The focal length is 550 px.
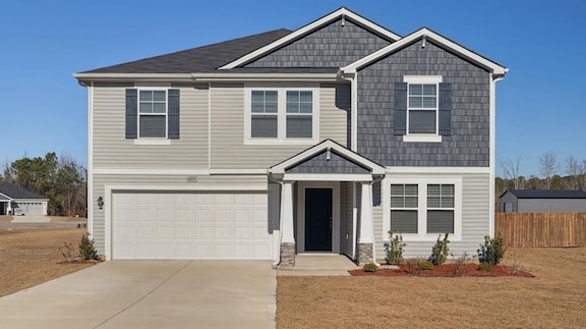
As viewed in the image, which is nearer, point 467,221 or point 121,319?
point 121,319

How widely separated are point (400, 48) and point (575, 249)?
14101mm

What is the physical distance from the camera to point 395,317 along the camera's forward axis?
30.3 feet

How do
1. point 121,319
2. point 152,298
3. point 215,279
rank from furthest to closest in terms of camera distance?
1. point 215,279
2. point 152,298
3. point 121,319

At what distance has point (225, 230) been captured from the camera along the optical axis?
1687cm

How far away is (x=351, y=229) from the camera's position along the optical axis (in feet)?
53.8

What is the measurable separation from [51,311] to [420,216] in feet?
34.5

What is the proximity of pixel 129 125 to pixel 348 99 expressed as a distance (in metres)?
6.75

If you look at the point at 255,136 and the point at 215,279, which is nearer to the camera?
the point at 215,279

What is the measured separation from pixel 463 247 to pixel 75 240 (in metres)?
18.3

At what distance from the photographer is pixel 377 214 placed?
53.6 feet

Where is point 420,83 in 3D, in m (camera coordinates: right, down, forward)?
(3.77, -2.41, 16.37)

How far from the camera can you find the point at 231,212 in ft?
55.5

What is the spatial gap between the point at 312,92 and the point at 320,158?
2649 millimetres

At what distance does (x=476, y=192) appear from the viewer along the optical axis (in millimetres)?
16391

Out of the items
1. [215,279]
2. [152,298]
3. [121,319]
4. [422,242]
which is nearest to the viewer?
[121,319]

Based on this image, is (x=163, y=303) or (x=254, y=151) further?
(x=254, y=151)

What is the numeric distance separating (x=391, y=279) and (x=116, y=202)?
8661 millimetres

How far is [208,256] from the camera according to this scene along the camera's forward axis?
16839 mm

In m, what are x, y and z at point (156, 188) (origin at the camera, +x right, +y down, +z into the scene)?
(-4.19, 0.75, 16.81)

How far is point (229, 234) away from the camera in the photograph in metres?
16.8

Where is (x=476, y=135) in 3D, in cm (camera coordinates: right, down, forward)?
(544, -84, 1642)

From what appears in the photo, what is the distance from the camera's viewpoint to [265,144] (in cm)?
1681
